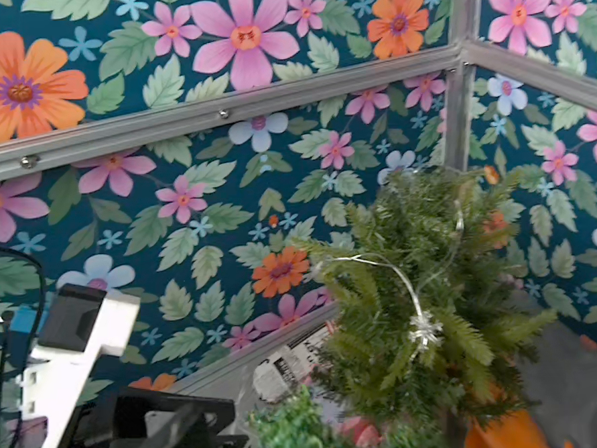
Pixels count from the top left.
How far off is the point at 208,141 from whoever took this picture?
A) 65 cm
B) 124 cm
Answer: A
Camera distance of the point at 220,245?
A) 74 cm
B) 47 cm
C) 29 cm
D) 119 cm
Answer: A
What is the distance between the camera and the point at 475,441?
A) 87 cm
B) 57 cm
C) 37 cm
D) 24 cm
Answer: B
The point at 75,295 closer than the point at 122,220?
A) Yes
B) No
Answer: A
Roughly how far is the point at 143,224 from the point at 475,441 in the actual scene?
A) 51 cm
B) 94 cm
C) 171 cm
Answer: A
